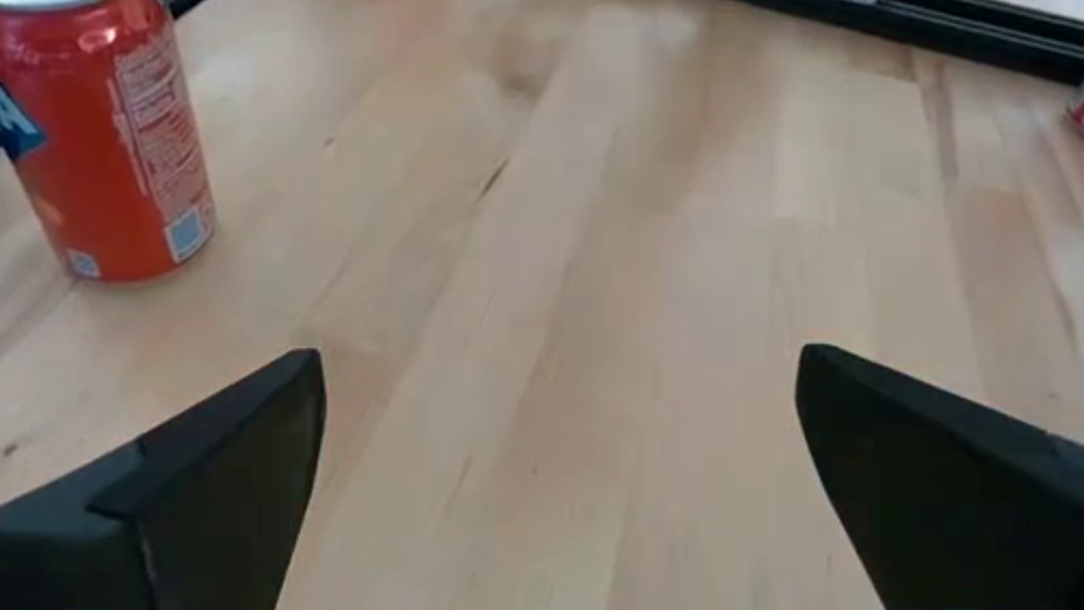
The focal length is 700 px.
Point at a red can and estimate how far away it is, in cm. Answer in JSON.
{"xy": [85, 107], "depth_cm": 22.0}
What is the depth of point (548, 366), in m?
0.282
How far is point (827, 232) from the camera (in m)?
0.359
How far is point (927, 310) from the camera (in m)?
0.328
